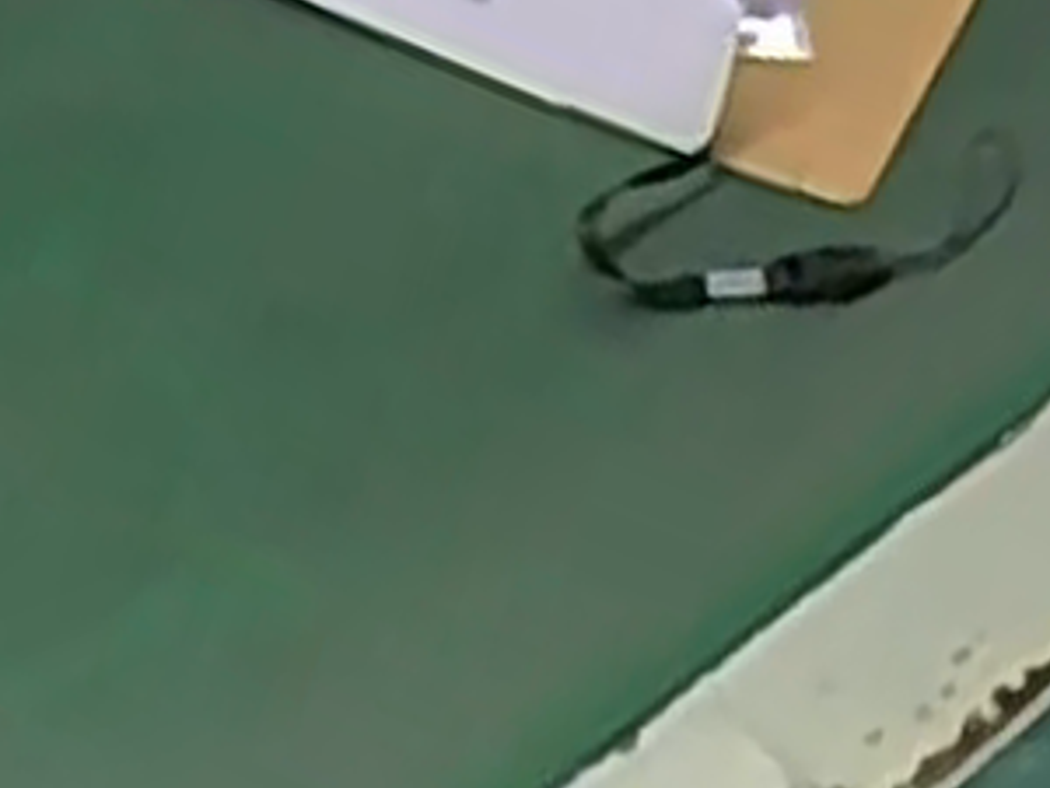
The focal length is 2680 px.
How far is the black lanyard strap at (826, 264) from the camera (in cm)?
54.4
